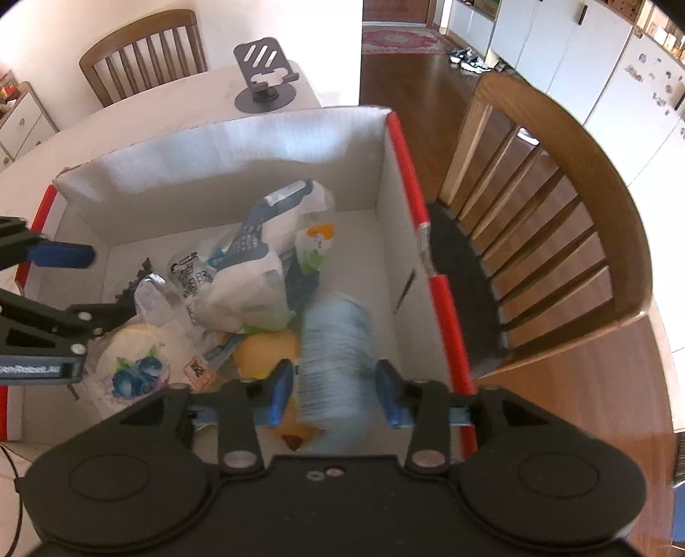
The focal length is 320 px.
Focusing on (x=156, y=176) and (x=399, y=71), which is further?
(x=399, y=71)

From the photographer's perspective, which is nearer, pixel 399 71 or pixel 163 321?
pixel 163 321

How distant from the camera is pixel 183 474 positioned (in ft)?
0.158

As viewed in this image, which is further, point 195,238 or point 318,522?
point 195,238

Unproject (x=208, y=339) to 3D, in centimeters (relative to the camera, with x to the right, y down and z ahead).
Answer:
(-7.9, 2.4, 17.2)

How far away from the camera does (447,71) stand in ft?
5.172

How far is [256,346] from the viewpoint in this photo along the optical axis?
18.2 centimetres

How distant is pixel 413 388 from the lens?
9.6 centimetres

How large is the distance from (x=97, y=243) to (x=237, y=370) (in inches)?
7.69

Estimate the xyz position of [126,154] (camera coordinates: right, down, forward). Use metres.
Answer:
(-0.155, -0.102, 0.172)

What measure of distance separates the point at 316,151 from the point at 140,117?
34.3 centimetres

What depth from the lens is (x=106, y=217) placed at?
21.7 centimetres

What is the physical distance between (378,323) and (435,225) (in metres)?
0.475

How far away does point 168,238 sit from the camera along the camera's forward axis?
254 mm

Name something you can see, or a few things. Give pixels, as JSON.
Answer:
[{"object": "dark phone stand", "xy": [265, 77]}, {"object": "light blue carton", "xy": [335, 363]}, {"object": "wooden chair", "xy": [557, 206]}]

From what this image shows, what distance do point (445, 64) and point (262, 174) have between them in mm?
2131

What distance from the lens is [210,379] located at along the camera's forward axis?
0.164 m

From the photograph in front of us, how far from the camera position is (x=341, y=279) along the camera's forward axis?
24.1 cm
